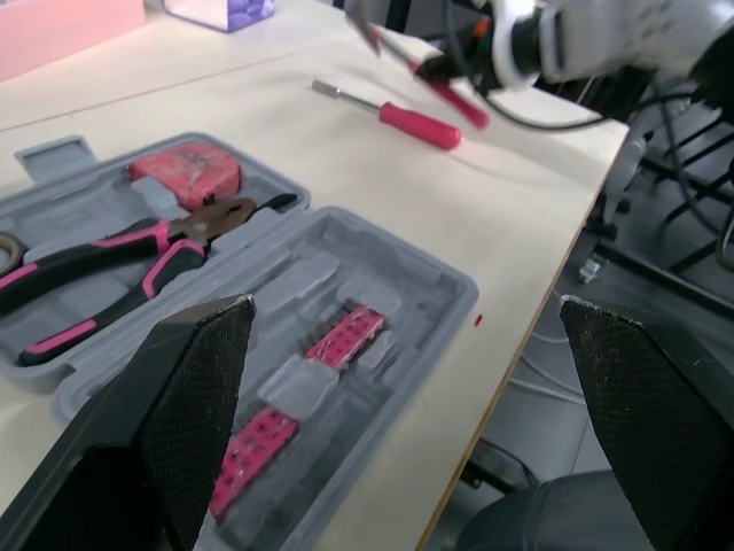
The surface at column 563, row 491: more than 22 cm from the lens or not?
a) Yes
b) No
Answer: a
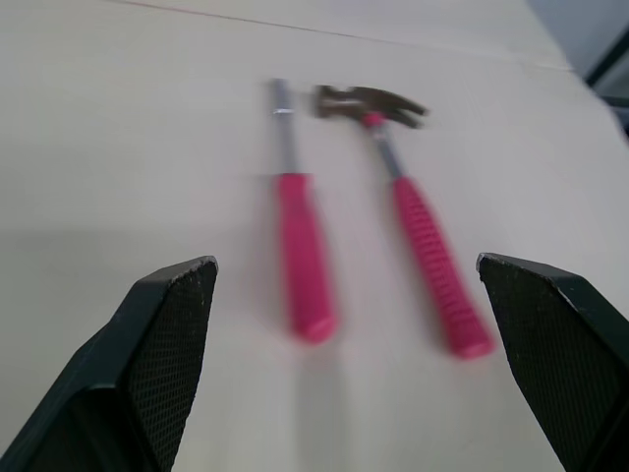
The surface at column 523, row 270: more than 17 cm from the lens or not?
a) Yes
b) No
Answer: b
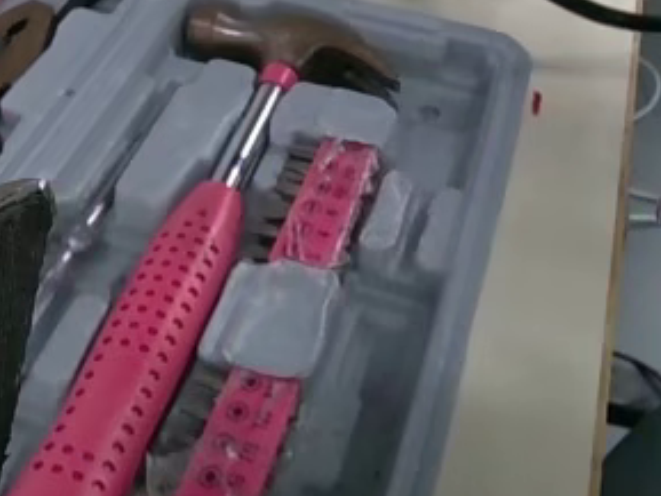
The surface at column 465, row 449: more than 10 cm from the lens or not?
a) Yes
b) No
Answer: a
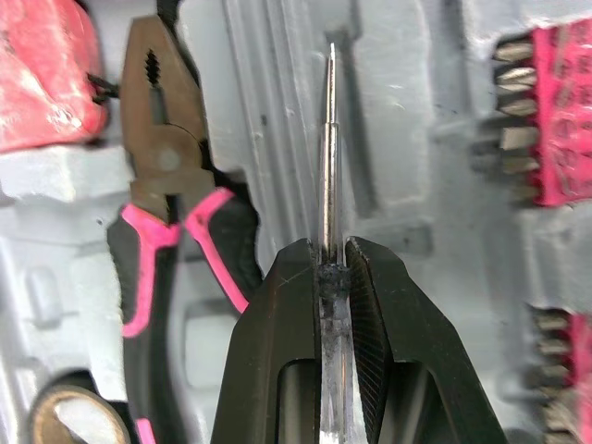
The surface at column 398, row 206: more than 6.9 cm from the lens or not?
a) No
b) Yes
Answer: b
